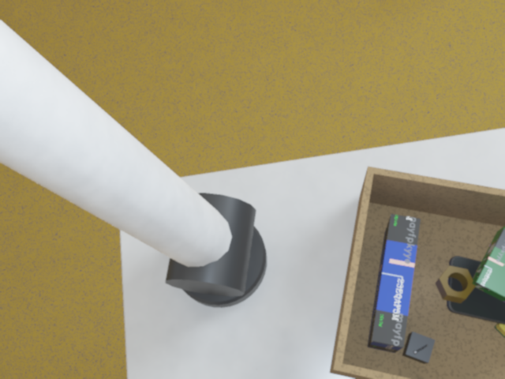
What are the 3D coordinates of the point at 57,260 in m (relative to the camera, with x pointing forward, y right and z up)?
(1.652, -0.561, -0.203)

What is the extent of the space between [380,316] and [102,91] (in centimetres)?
136.3

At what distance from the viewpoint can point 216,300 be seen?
0.796m

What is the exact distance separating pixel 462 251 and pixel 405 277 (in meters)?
0.145

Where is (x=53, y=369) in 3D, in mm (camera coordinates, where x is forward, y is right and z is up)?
(1550, -537, -486)

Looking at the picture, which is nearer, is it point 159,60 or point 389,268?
point 389,268

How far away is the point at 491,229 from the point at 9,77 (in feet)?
2.280

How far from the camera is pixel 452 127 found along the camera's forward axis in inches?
66.30

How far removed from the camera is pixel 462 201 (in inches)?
30.42

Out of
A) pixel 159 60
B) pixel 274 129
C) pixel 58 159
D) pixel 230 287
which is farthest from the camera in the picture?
pixel 159 60

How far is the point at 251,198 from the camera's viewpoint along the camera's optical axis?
2.882 ft

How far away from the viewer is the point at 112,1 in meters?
1.940

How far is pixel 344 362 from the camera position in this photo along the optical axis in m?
0.786

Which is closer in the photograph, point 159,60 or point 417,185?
point 417,185

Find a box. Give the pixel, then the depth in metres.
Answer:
(394, 284), 0.725 metres

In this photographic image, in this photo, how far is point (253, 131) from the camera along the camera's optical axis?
1735 millimetres

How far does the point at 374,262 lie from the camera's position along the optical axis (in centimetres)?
82.7

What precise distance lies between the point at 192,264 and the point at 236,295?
101 mm
